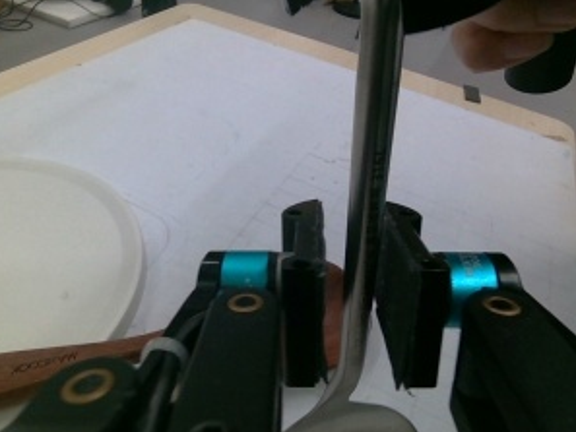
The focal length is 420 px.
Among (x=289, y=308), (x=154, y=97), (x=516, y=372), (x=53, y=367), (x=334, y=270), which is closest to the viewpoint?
(x=516, y=372)

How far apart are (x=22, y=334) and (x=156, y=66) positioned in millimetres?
329

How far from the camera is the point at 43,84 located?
40.6cm

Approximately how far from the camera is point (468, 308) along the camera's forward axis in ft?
0.222

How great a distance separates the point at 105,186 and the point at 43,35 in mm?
1932

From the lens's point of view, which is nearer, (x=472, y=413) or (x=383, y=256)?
(x=472, y=413)

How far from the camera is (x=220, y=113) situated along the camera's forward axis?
0.408 meters

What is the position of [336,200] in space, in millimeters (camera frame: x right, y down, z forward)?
(39, -12, 337)

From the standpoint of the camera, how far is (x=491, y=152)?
16.66 inches

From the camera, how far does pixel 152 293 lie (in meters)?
0.253

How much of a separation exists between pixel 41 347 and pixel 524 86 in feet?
0.826

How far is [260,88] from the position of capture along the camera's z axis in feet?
1.492

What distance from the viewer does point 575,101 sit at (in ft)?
6.685

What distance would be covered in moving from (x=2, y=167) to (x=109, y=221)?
0.095 metres

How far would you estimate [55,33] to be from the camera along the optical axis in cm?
185.9

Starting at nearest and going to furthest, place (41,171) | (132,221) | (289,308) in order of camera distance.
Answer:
(289,308) → (132,221) → (41,171)

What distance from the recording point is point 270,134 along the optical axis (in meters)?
0.392

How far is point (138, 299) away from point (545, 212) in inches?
13.34

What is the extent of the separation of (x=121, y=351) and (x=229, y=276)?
14.4 cm

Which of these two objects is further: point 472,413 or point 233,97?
point 233,97

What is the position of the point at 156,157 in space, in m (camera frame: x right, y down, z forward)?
(-0.107, -0.047, 0.347)

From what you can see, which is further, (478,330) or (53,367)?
(53,367)

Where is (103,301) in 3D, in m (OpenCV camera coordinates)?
(-0.101, 0.047, 0.234)
